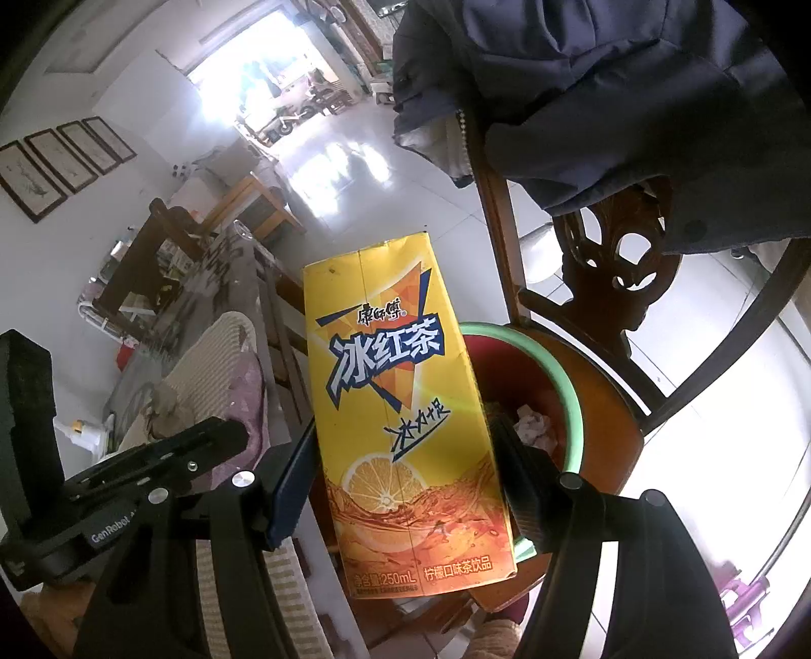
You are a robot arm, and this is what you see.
the yellow box @ 418,506 aperture needed = 5.4 centimeters.
sensor-to-yellow box @ 418,506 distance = 8.5 centimeters.
